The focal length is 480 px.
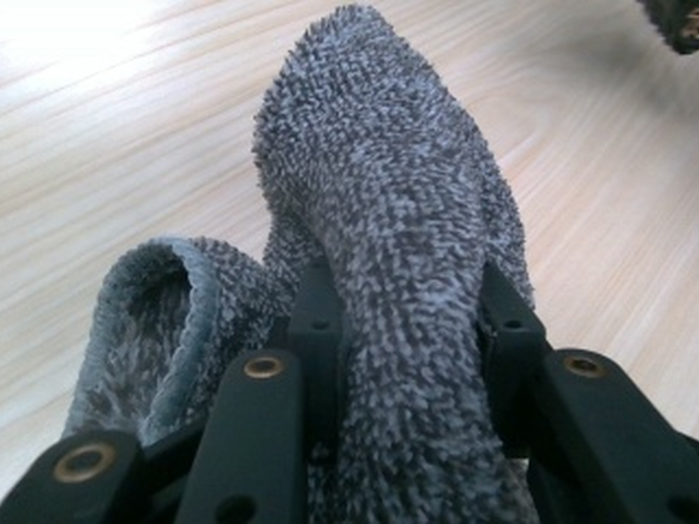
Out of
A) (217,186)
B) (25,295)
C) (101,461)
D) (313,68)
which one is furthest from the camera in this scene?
(217,186)

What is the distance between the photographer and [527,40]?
0.26m

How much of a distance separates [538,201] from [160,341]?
0.17m

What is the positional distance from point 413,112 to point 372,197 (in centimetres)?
2.1

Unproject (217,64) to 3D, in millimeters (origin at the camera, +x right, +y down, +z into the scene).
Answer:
(-55, -82, 196)

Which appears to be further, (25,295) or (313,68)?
(25,295)

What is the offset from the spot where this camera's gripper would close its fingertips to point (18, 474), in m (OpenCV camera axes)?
(-0.095, 0.047, 0.007)

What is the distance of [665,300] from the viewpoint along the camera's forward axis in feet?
0.66

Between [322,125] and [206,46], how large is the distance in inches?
5.54

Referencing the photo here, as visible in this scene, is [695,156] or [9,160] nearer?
[9,160]

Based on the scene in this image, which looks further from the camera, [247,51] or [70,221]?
[247,51]

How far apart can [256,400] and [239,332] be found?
0.102 feet

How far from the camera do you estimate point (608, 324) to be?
0.19 meters

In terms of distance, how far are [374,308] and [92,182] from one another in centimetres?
13.0

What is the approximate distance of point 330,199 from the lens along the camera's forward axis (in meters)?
0.09

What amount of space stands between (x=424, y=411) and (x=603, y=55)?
284mm

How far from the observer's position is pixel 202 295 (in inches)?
3.51

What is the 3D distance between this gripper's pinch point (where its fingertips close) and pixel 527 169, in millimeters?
133

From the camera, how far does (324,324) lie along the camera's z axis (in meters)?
0.08

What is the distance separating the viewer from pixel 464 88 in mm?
228

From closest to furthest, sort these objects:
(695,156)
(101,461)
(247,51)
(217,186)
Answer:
(101,461), (217,186), (247,51), (695,156)

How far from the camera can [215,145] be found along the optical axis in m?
0.18

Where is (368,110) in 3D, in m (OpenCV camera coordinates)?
(0.003, -0.028, 0.086)

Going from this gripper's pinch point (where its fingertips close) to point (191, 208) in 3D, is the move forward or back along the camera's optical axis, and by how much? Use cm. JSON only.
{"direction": "forward", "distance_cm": 5.1}

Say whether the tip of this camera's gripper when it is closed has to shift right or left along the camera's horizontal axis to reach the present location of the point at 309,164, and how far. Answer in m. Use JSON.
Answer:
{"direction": "left", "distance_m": 0.018}

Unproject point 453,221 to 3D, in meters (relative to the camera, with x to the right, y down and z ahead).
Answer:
(0.018, -0.007, 0.081)

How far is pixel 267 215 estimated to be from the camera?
171mm
